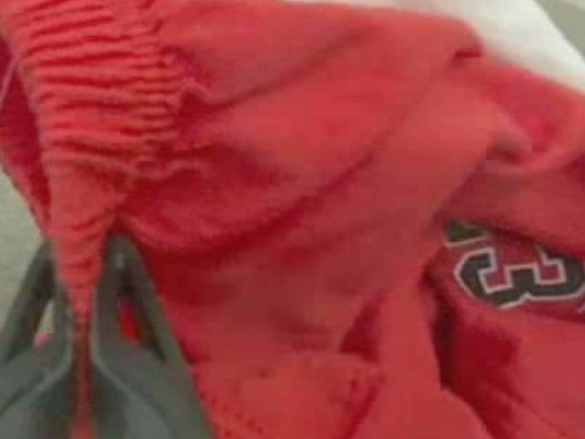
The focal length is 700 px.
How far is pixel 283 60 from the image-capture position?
0.11 m

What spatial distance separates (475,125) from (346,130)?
3.4cm

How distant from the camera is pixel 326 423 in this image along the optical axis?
4.93 inches

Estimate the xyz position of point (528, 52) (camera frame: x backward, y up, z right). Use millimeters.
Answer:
(-177, 38, 50)

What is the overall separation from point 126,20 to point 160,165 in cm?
2.1

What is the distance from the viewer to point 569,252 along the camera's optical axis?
179 millimetres

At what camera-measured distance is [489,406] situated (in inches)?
6.83

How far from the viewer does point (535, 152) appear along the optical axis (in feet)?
0.51

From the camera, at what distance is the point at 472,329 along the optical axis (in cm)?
17.9

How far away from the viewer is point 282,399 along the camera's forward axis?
0.406 feet

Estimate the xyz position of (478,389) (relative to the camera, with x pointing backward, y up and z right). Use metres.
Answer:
(-0.176, -0.038, 0.039)

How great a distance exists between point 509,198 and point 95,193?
0.327 feet

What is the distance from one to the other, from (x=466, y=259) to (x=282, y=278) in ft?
0.22

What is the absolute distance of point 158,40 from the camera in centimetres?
9.6

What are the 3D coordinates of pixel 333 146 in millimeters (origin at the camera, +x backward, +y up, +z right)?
(-116, 11, 6)

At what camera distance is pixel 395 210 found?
13.0 cm

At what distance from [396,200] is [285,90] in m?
0.03
